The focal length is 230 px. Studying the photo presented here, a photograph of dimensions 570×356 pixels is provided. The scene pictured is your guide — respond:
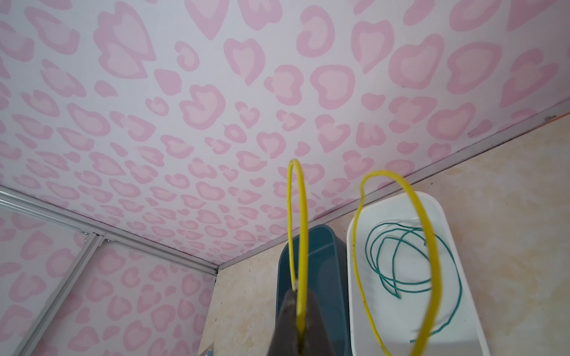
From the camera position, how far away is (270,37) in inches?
12.43

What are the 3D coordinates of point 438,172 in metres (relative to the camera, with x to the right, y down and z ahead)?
(0.293, -0.010, 0.413)

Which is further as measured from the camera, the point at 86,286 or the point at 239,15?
the point at 86,286

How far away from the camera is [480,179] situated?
0.348 metres

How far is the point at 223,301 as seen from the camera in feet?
2.467

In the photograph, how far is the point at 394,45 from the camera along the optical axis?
0.300m

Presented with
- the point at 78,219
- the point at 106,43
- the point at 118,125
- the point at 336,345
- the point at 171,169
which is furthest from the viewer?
the point at 78,219

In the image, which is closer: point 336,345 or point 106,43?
point 106,43

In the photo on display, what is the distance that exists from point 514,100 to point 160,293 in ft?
3.360

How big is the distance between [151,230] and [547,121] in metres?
0.969

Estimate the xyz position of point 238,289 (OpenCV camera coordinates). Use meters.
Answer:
(-0.140, 0.323, 0.717)

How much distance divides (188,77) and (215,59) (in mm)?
59

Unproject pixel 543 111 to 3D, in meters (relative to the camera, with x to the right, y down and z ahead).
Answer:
(0.410, -0.099, 0.333)

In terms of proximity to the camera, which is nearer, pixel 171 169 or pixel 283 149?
pixel 283 149

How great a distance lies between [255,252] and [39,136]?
1.931 ft

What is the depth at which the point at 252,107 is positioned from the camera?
1.311ft

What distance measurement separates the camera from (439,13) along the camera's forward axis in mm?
269

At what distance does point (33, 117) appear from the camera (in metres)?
0.472

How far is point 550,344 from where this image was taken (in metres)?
0.228

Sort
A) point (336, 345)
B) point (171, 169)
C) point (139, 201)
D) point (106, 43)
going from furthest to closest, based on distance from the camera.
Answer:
point (139, 201) → point (171, 169) → point (336, 345) → point (106, 43)

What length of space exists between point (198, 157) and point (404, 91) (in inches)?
16.38

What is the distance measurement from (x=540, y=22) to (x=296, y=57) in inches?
12.17

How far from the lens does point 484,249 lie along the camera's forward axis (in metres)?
0.305
